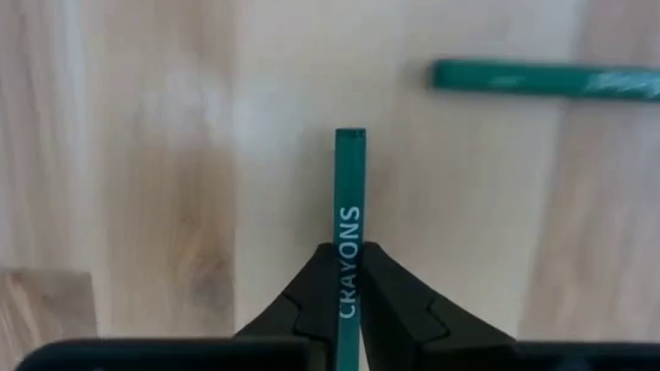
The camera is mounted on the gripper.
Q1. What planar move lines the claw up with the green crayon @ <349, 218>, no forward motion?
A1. Left by 0.1 inches and up by 0.6 inches

